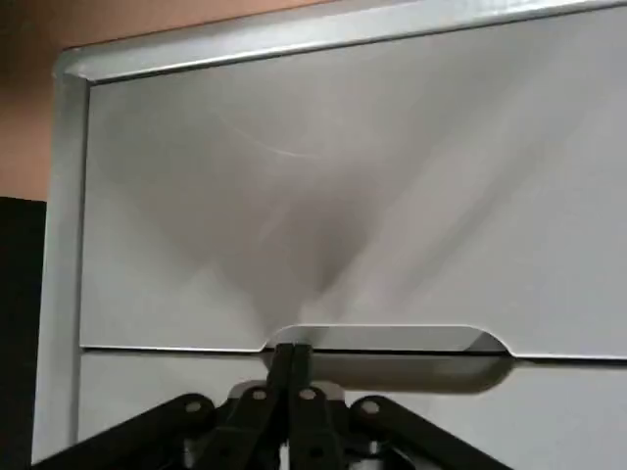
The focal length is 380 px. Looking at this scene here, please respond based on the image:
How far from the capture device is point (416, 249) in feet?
0.55

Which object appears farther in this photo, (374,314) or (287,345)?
(374,314)

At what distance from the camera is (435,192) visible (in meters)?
0.17

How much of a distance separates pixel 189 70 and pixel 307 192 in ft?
0.31

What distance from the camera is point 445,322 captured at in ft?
0.53

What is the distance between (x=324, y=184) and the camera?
0.588 ft

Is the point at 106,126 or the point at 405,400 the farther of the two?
the point at 106,126

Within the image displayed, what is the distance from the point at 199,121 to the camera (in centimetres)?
19.7

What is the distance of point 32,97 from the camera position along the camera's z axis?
26.0 cm

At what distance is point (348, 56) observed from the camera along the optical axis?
0.598 ft

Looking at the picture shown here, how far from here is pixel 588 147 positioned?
0.510 feet

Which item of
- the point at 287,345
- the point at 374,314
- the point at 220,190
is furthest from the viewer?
the point at 220,190

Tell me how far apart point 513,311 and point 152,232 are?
6.88 inches

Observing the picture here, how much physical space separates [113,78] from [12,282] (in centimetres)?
60.1

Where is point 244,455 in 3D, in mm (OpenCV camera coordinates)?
(-15, 45, 79)

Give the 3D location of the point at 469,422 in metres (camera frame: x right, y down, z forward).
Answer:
(0.064, 0.075, 0.156)

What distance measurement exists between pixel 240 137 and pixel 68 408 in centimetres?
16.7
